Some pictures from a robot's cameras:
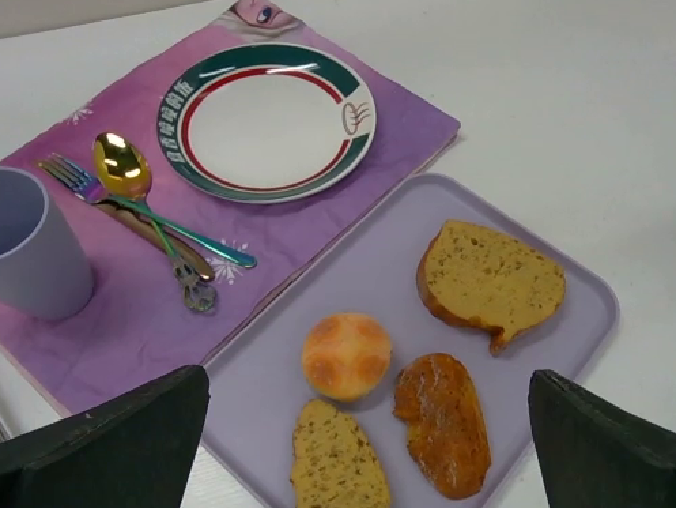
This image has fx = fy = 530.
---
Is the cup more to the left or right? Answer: Left.
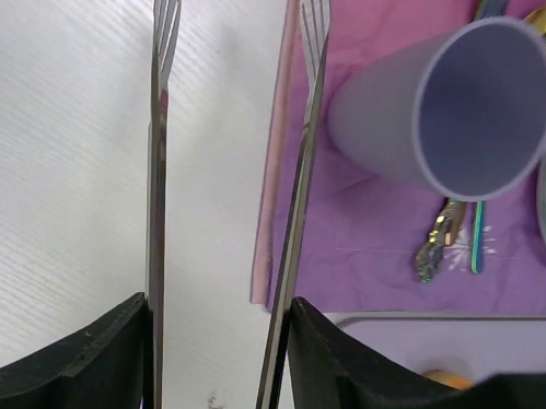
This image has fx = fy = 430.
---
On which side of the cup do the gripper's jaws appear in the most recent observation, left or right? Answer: Left.
